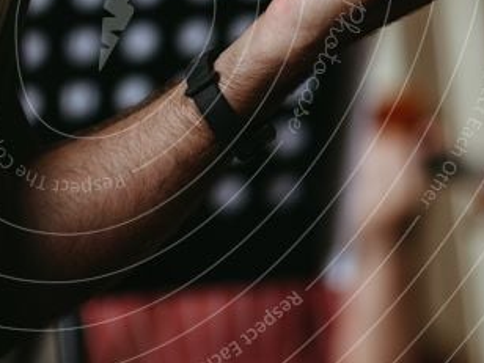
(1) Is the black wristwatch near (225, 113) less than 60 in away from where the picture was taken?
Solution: yes
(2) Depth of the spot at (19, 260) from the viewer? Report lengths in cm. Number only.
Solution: 98.8
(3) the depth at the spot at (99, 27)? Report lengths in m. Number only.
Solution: 0.986
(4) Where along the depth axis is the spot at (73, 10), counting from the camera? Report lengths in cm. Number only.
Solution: 97.9
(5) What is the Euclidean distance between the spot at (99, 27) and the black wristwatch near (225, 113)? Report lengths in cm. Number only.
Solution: 7.8
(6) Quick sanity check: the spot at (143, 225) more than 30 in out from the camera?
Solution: yes
